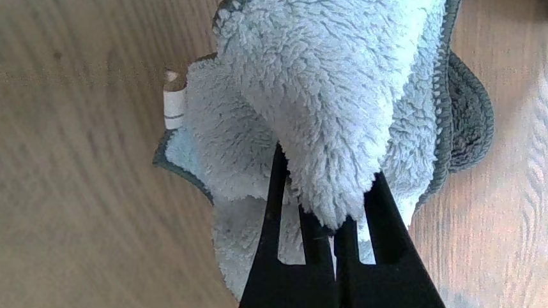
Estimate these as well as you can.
Q1. Let me know the depth of the brown wood-grain floor near (5,115).
(A) 12.0 cm (B) 20.7 cm (C) 6.9 cm (D) 4.0 cm
A1. B

Q2. Let me know the depth of the point at (475,1).
(A) 34.1 cm (B) 73.3 cm
A2. A

Q3. Let me know the depth of the point at (125,168).
(A) 47.0 cm (B) 24.2 cm
A3. B

Q4. Let me know the depth of the point at (96,155).
(A) 40.1 cm (B) 23.2 cm
A4. B

Q5. Let me know the depth of the point at (151,32).
(A) 39.5 cm (B) 117.0 cm (C) 23.0 cm (D) 68.0 cm
A5. C

Q6. Let me know the depth of the point at (79,94).
(A) 31.5 cm (B) 22.0 cm
A6. B

